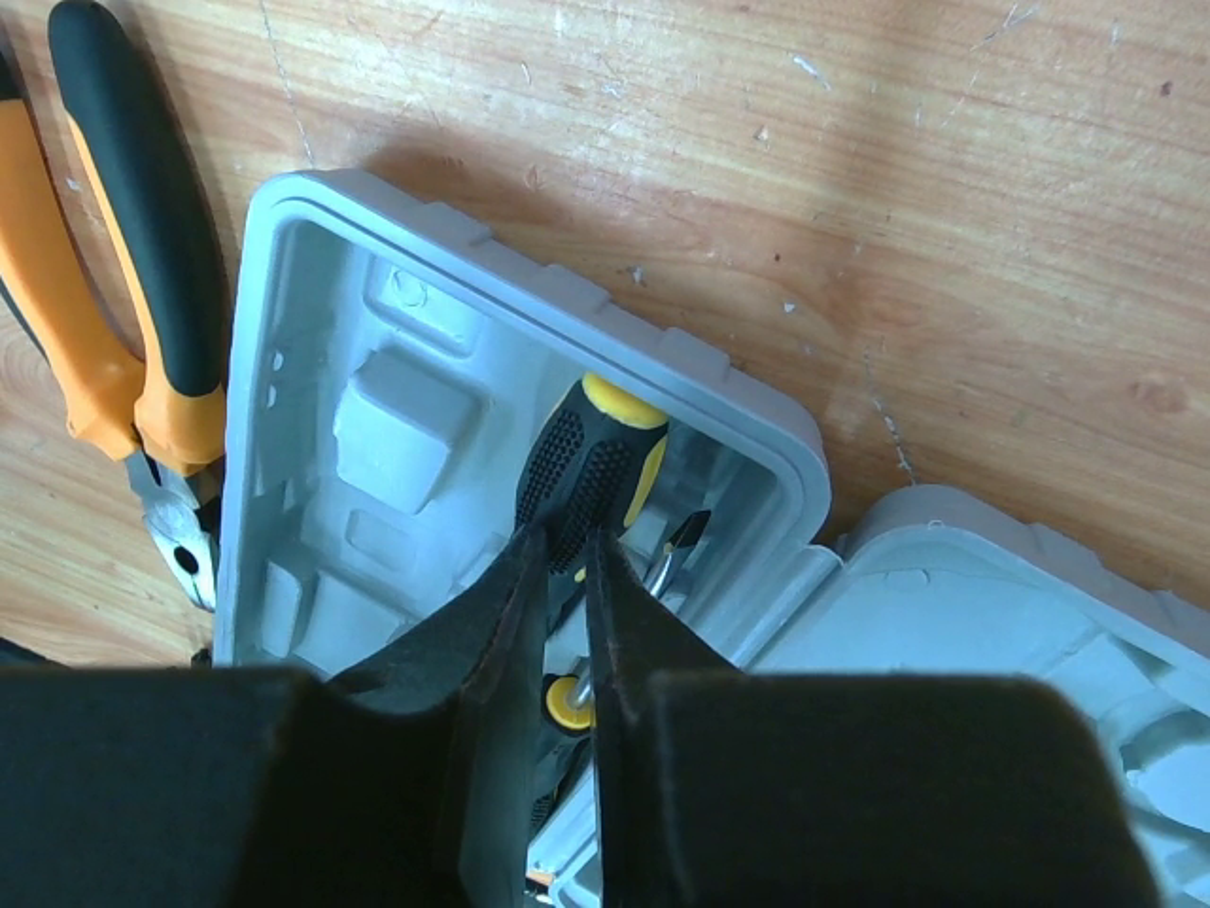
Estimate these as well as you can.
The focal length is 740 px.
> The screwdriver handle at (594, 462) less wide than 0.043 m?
Yep.
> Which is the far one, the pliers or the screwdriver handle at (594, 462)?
pliers
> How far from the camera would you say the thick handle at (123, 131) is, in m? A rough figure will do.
0.15
